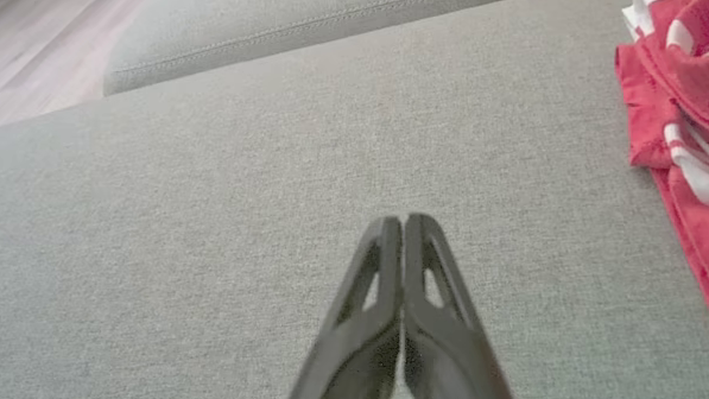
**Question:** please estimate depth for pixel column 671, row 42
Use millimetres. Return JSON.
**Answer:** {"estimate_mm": 212}

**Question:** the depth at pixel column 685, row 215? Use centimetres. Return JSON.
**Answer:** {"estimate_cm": 21.1}

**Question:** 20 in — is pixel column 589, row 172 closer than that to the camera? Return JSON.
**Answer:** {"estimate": true}

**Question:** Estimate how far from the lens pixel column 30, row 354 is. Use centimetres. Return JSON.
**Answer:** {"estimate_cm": 29.4}

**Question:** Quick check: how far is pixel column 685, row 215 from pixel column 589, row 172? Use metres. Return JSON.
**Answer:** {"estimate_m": 0.055}

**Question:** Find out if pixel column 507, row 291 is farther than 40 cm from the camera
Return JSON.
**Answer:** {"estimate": false}

